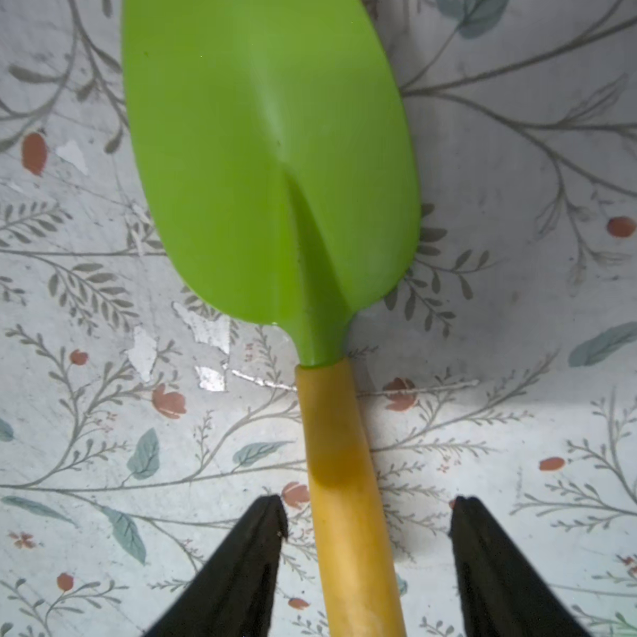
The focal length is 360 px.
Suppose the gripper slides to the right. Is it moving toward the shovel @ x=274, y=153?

Nope

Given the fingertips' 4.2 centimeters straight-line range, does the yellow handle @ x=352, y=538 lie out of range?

Nope

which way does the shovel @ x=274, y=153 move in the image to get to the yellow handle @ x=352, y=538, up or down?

Down

